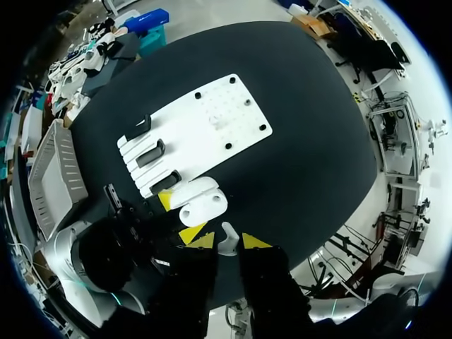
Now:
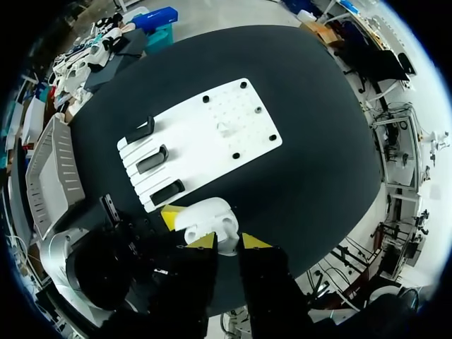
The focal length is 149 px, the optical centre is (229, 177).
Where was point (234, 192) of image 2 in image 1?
[228, 181]
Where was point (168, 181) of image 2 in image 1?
[166, 173]
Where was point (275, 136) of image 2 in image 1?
[264, 126]
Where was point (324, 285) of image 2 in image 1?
[328, 277]
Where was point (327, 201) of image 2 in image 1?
[321, 188]
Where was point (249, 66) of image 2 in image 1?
[239, 63]
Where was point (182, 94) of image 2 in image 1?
[176, 92]
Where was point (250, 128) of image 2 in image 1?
[240, 119]
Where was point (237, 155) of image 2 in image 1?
[229, 145]
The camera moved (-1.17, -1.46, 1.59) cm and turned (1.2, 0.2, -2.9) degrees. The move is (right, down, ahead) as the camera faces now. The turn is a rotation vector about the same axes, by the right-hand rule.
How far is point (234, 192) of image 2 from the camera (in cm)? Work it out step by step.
Same point in image 1: (228, 181)
Lens distortion: small
With the camera's turn undone = (228, 181) rotated by (-1.2, -0.2, 2.9) degrees = (227, 184)
Shift in y = 184 - 192 = -8 px, too small to triangulate
Depth by eye ≈ 27.9 cm
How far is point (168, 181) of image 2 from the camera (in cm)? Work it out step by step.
Same point in image 1: (166, 173)
Lens distortion: small
With the camera's turn undone = (166, 173) rotated by (-1.2, -0.2, 2.9) degrees = (166, 173)
Shift in y = 173 - 181 = -8 px, too small to triangulate
Depth by eye ≈ 25.4 cm
